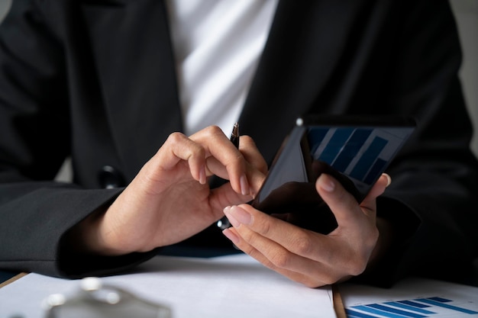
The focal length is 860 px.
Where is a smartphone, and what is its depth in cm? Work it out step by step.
Pixel: (331, 156)
Edges: (253, 200), (413, 120)
Size in the image = √((413 - 253)² + (200 - 120)²) = 179 px
Actual size ≈ 12.4 cm
Depth = focal length · actual size / size in the image = 860 · 12.4 / 179 = 59.6 cm
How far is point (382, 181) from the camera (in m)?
0.638
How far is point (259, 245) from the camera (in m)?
0.652
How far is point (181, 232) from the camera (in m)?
0.725
